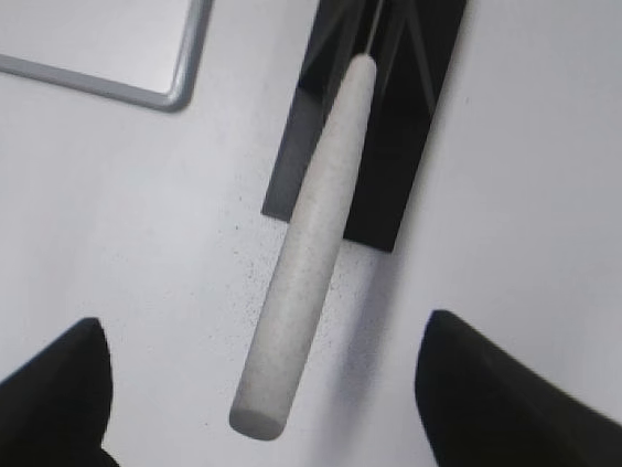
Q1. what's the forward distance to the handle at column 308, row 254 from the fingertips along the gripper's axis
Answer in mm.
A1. 54 mm more.

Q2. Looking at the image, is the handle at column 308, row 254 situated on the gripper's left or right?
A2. Right, judging by the image.

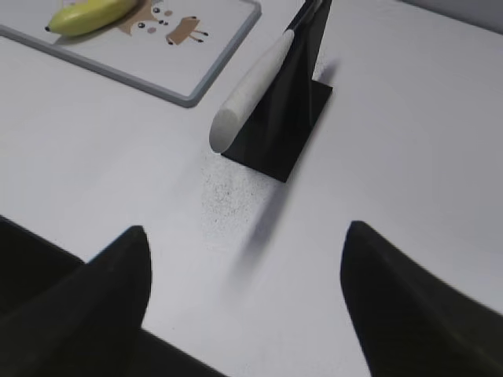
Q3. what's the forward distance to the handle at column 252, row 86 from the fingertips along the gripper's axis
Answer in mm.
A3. 175 mm more.

